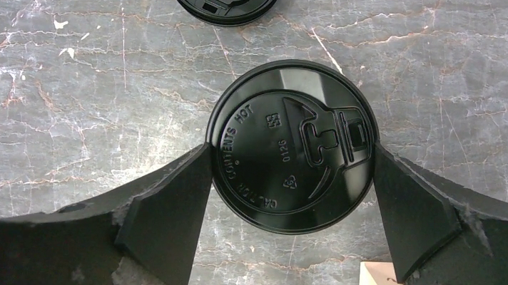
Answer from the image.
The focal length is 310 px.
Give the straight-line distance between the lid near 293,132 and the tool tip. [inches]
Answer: 0.4 in
